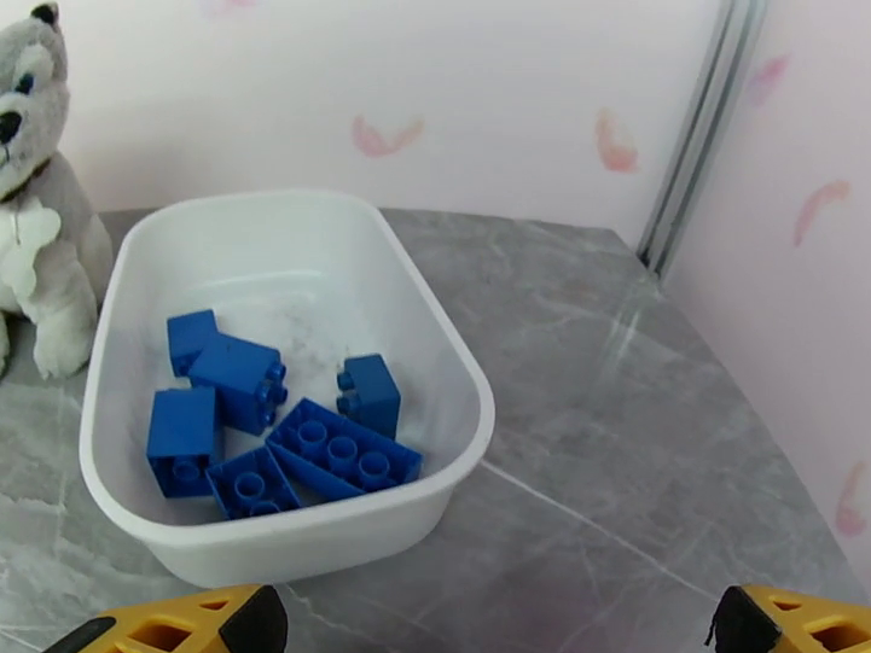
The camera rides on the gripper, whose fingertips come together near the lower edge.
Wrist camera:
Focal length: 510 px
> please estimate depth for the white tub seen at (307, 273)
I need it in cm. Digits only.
33.1
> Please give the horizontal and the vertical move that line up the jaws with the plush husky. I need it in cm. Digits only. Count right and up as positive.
(-26.2, 5.8)
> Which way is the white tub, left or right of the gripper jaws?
left
